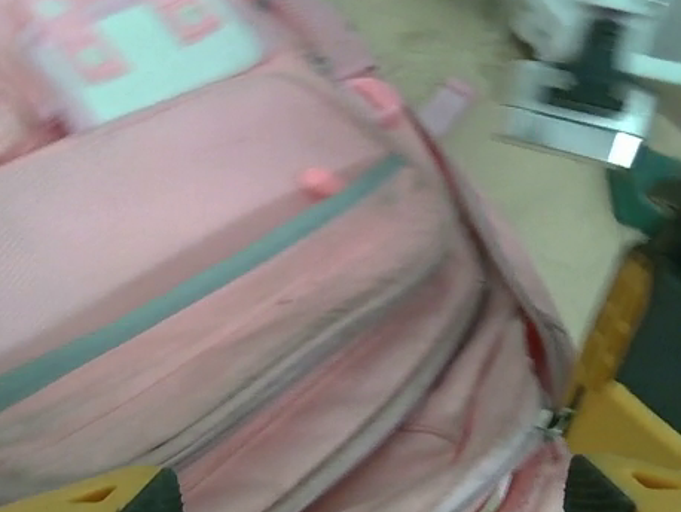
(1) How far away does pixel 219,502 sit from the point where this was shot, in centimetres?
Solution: approximately 19.0 cm
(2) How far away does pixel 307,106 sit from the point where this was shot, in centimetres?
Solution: approximately 30.9 cm
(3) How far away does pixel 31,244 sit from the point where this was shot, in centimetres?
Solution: approximately 23.3 cm
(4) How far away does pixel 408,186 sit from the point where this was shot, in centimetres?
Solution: approximately 28.5 cm
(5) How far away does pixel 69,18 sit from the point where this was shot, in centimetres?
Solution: approximately 30.0 cm
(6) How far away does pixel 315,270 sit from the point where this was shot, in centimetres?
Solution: approximately 24.7 cm
